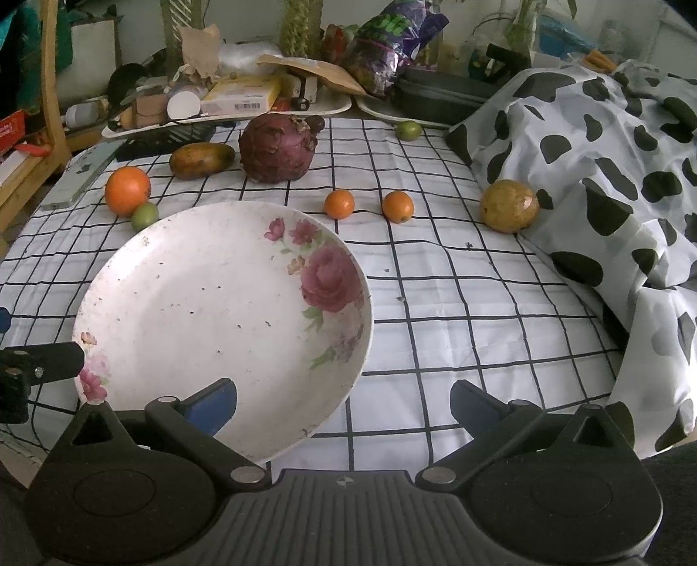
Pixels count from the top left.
Given the small green fruit at <408, 129> and the brown mango at <201, 160>, the farther one from the lens is the small green fruit.
Measured from the camera, the yellow round fruit at <508, 206> is twenty-seven centimetres away.
The distance of the small green fruit at <408, 129> from the yellow round fruit at <508, 206> is about twenty centimetres.
Looking through the camera, point <388, 416> is about nineteen centimetres away.
Of point <430, 306> and point <118, 162>, the one nearer the lens is point <430, 306>.
The cow-print cloth at <609, 174> appears at a camera distance of twenty-seven centimetres.
The red cabbage at <276, 148> sits twenty-seven centimetres from the camera.
The straight-line distance between the brown mango at <201, 160> and the red cabbage at <276, 148> is nine centimetres.
